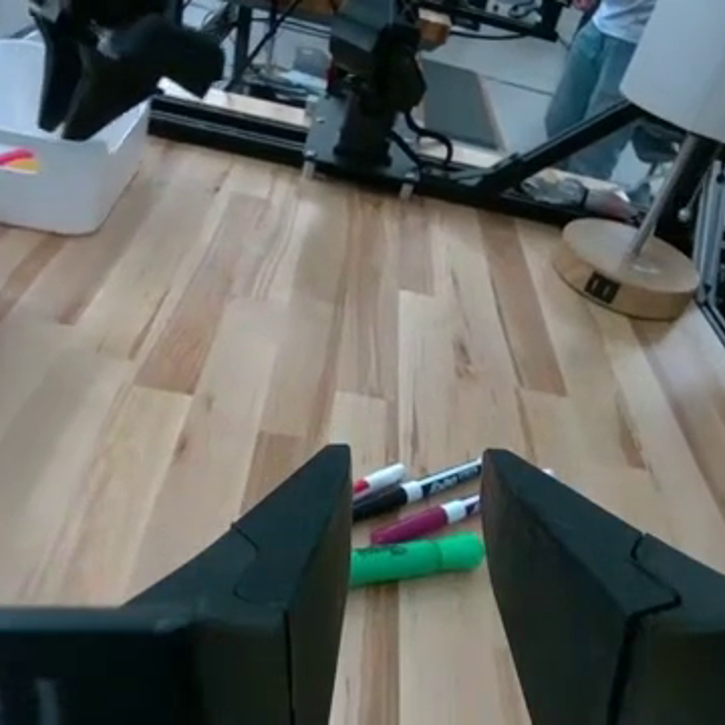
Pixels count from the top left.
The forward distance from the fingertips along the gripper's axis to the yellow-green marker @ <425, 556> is 19 cm.
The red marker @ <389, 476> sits 28 cm from the gripper's fingertips.
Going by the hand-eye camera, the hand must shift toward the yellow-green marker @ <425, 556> down.
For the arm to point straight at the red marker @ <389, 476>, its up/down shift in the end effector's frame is 14 cm down.
